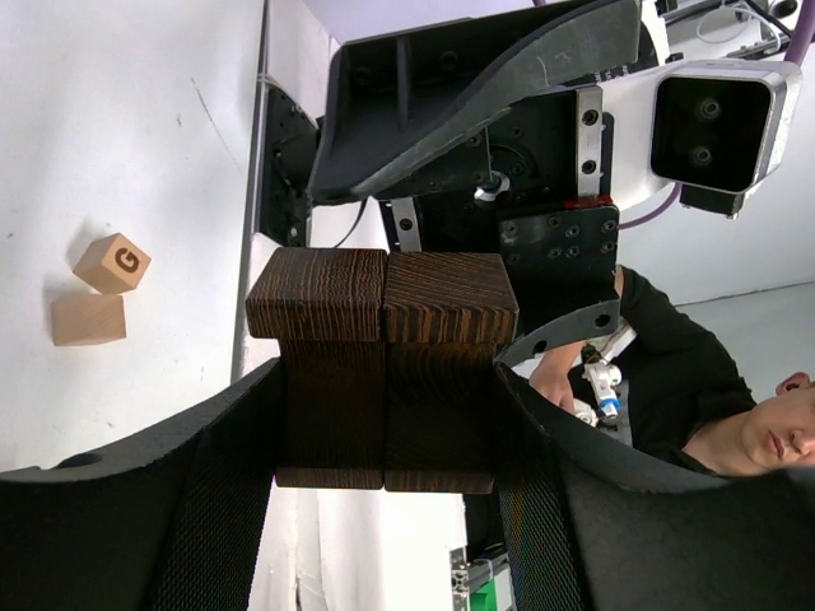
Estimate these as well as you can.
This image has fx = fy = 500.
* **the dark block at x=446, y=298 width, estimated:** 2.9 cm
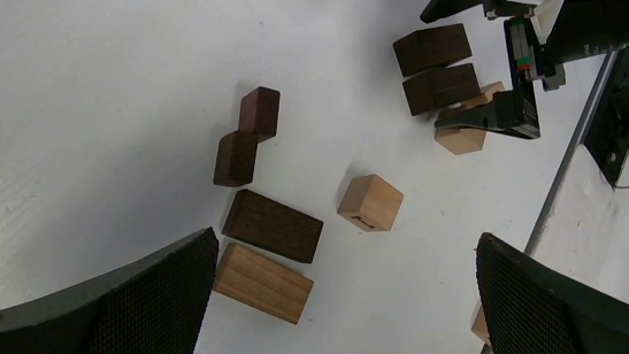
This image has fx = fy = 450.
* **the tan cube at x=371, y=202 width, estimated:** 4.0 cm
